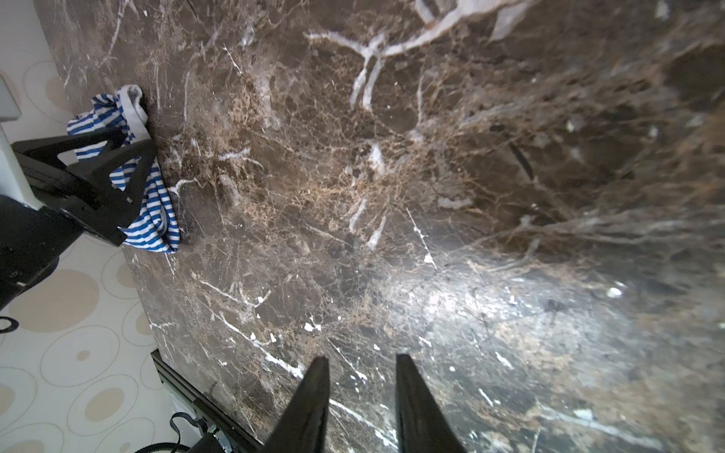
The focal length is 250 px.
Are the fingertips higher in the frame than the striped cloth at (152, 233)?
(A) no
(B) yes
(A)
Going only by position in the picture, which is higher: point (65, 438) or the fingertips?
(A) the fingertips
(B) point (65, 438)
(A)
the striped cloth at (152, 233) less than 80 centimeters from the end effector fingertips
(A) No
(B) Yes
(B)
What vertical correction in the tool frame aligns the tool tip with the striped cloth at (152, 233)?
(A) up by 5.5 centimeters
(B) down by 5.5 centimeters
(B)
